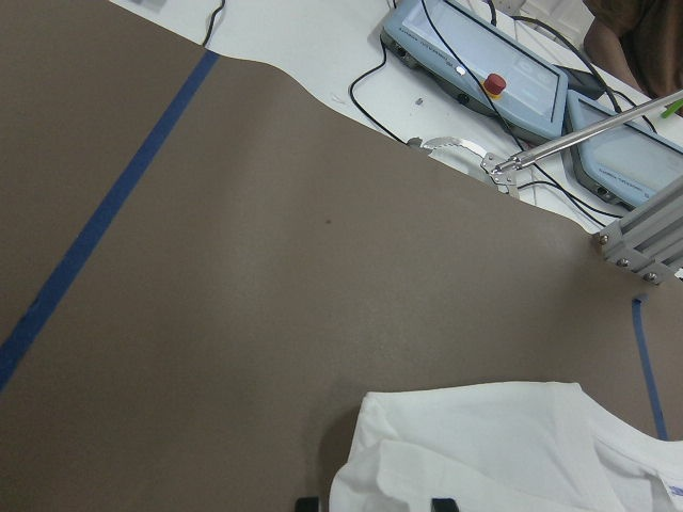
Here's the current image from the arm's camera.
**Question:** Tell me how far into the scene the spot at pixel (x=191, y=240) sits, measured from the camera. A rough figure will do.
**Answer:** 28 cm

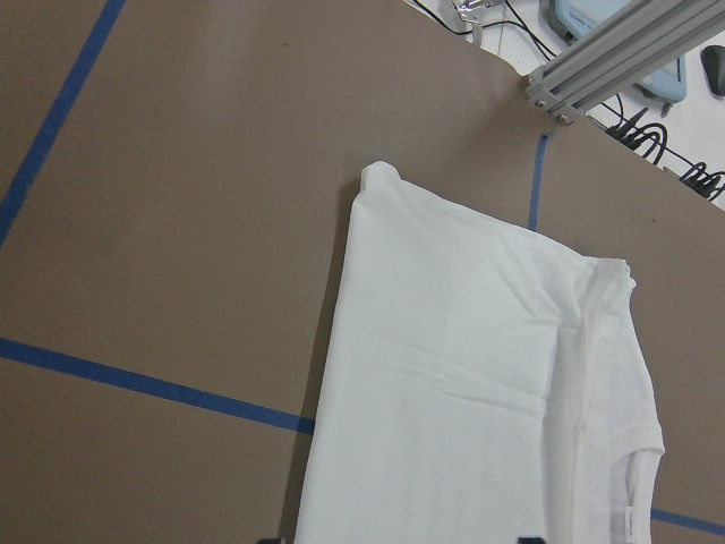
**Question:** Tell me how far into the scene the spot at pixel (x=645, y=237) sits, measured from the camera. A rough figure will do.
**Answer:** 60 cm

